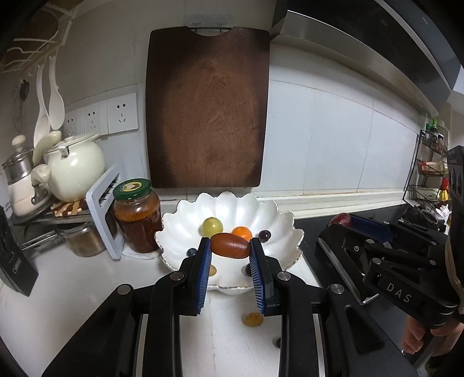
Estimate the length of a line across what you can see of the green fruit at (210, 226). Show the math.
Actual size ≈ 4.7 cm
Endpoints: (201, 231), (220, 222)
Size in the image = √((220 − 201)² + (231 − 222)²) = 21 px
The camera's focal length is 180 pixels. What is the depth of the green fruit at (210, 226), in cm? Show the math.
Depth = focal length × actual size / size in the image = 180 × 4.7 / 21 = 40.3 cm
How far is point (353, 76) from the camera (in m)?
0.338
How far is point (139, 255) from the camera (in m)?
0.338
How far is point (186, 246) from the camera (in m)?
0.362
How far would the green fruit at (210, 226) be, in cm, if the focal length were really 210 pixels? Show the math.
Depth = focal length × actual size / size in the image = 210 × 4.7 / 21 = 47.0 cm
